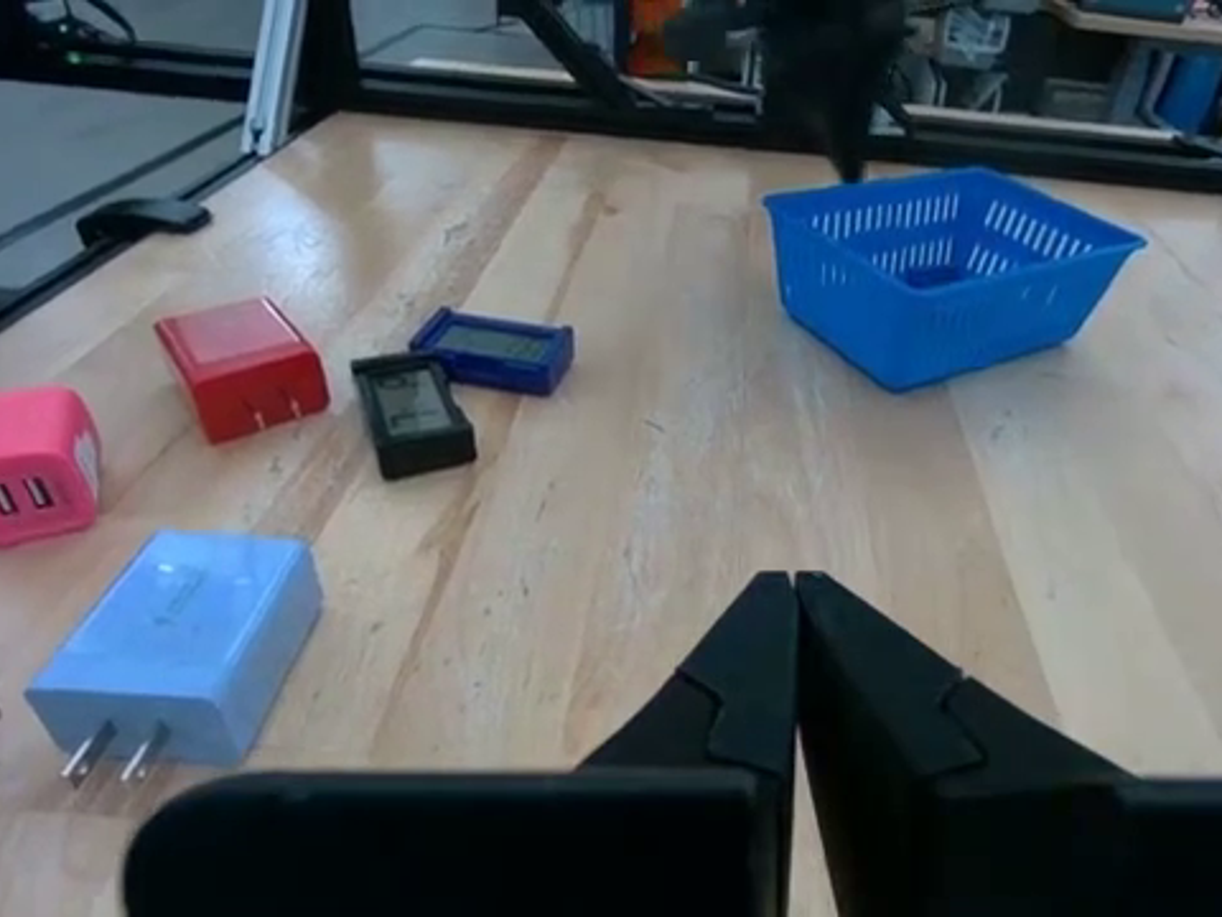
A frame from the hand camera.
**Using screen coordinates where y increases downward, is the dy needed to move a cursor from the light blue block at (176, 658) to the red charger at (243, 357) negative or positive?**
Negative.

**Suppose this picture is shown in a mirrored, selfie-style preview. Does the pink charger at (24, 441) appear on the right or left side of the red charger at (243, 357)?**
Right.

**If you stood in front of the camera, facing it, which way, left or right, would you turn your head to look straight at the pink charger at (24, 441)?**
Right.

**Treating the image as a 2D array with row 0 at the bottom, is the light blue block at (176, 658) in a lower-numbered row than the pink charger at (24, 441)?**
Yes.

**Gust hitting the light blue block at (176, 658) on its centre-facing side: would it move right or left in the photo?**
Left.

